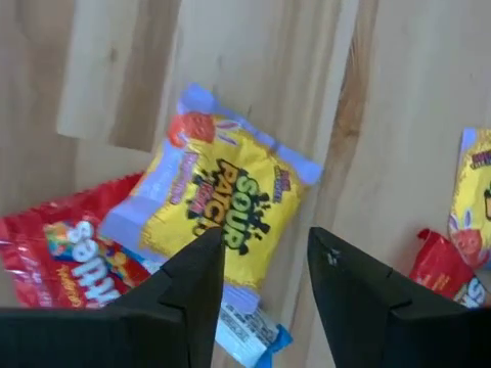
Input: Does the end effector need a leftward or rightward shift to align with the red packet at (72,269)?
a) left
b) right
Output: a)
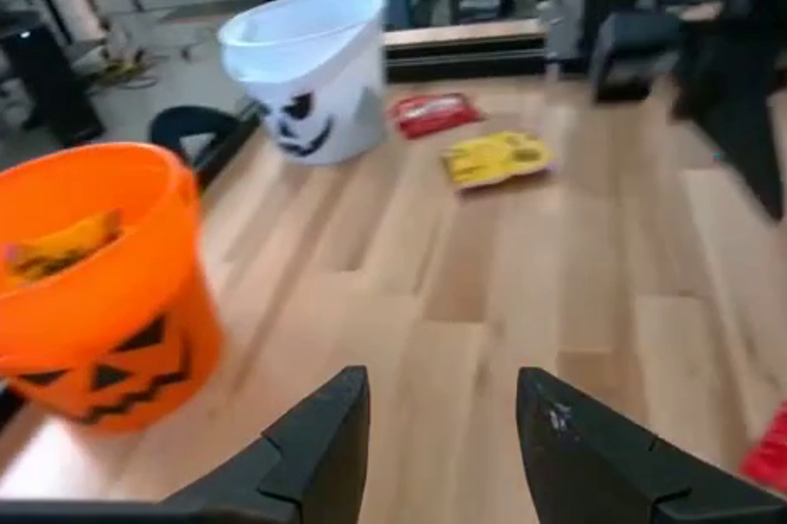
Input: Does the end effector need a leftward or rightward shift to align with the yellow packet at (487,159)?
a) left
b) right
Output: b)
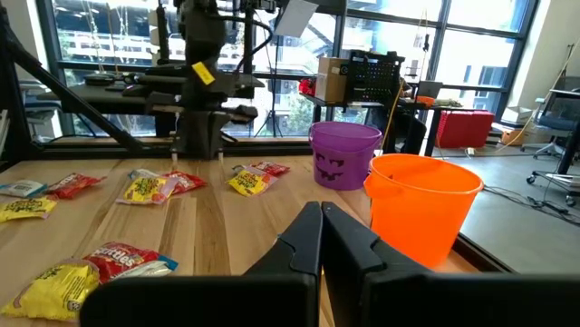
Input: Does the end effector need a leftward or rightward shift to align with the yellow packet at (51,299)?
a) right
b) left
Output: b)
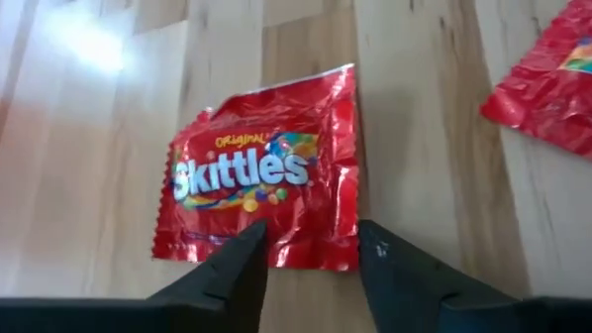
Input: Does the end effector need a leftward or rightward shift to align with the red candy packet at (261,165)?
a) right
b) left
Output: b)
